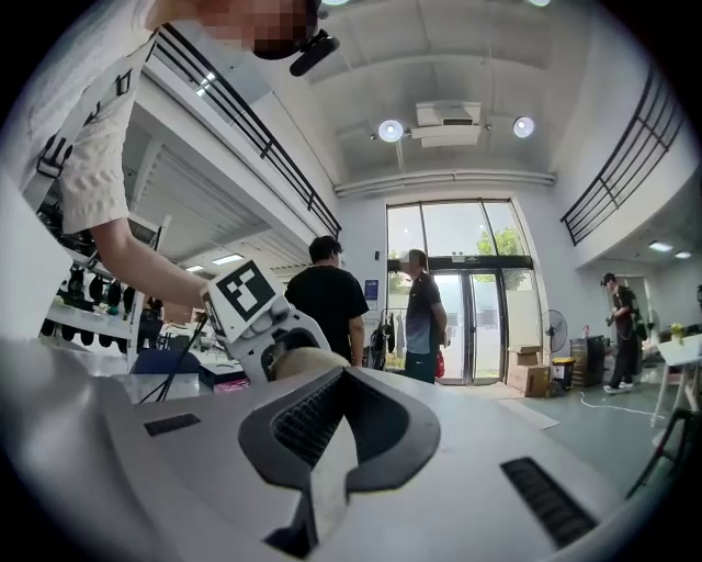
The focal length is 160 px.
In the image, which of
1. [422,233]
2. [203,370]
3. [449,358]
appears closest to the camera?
[203,370]

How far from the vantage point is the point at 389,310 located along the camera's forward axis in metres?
3.290

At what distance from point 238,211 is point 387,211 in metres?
3.391

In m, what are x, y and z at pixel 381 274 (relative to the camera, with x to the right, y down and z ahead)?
(0.730, -0.242, 3.446)

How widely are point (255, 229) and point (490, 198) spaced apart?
5.281 metres

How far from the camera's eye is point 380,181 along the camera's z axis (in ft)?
11.790

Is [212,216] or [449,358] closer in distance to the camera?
[212,216]

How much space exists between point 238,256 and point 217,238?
0.677 metres

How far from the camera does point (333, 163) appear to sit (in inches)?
138.84

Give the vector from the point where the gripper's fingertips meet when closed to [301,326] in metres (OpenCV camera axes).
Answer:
(-0.055, 0.002, 0.113)

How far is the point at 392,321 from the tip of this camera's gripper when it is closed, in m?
3.051

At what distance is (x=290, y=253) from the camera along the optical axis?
11.514 feet

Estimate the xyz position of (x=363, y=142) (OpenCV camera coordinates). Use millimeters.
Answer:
(434, -3657, 3417)

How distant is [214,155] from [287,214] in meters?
1.189

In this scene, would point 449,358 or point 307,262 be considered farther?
point 307,262

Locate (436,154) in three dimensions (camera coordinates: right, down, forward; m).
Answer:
(2.330, -3.446, 3.339)

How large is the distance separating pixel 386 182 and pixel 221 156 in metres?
3.531

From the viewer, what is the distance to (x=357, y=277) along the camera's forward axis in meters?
3.611

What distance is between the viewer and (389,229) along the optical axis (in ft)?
12.757

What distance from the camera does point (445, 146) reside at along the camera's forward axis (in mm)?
3066

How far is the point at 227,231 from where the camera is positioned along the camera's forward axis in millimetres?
2691

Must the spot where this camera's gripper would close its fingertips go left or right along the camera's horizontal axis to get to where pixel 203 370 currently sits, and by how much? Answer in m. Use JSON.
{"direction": "left", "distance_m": 0.548}

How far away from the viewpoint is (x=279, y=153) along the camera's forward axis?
83.20 inches

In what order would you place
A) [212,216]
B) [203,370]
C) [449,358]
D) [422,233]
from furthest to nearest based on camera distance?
[422,233]
[449,358]
[212,216]
[203,370]

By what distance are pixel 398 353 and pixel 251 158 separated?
11.670ft

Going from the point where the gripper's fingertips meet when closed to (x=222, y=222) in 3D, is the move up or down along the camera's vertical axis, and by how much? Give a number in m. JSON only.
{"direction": "up", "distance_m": 1.182}

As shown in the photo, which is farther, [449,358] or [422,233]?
[422,233]
